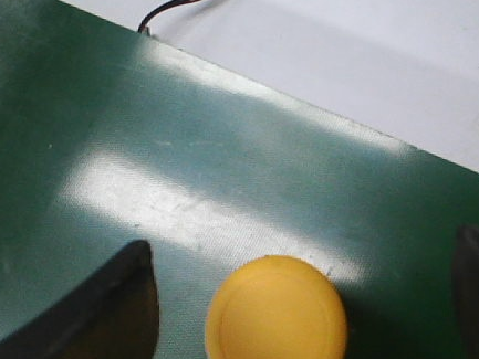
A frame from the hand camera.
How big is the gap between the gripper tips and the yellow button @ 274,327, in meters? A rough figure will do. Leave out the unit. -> 0.03
